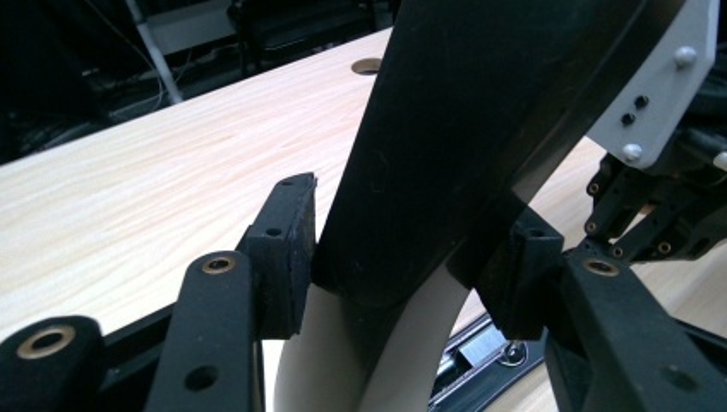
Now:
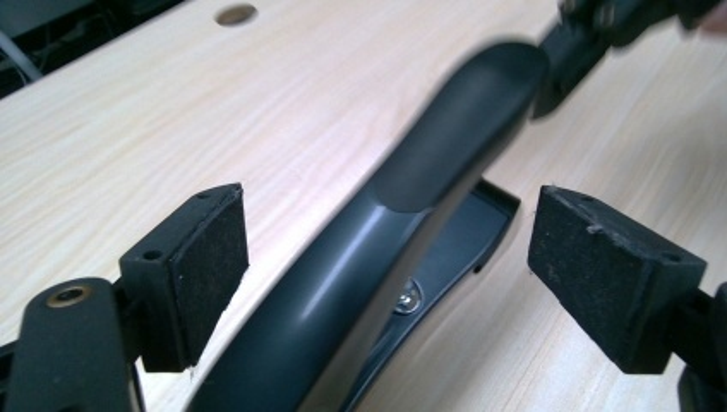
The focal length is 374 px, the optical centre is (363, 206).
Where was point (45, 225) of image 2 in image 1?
[192, 212]
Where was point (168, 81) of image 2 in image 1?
[306, 112]
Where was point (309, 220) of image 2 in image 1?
hidden
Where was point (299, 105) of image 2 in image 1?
hidden
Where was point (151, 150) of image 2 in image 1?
[285, 167]
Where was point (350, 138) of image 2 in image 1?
hidden
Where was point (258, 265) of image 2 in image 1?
hidden
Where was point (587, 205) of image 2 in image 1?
on the gripper
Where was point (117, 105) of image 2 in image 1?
[261, 124]
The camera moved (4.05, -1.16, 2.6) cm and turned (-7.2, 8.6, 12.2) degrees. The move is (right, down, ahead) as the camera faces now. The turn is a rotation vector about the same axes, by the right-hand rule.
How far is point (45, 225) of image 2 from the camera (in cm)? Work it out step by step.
In image 1: (192, 212)
Lens distortion: small
Without the rotation = (192, 212) rotated by (7.2, -8.6, -12.2) degrees = (120, 209)
Disparity in x = 120 - 45 = 75 px
Pixels from centre = 120 - 363 = -243 px
Depth = (focal length · move right - pixels from centre · move ahead) / disparity = (374 · 4.05 - (-243) · 2.6) / 75 = (1514.7 - (-631.8)) / 75 = 2146.5 / 75 = 28.6 cm
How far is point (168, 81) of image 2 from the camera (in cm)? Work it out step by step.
In image 1: (306, 112)
Lens distortion: small
Without the rotation = (306, 112) rotated by (7.2, -8.6, -12.2) degrees = (218, 77)
Disparity in x = 218 - 168 = 50 px
Pixels from centre = 218 - 363 = -145 px
Depth = (focal length · move right - pixels from centre · move ahead) / disparity = (374 · 4.05 - (-145) · 2.6) / 50 = (1514.7 - (-377)) / 50 = 1891.7 / 50 = 37.8 cm
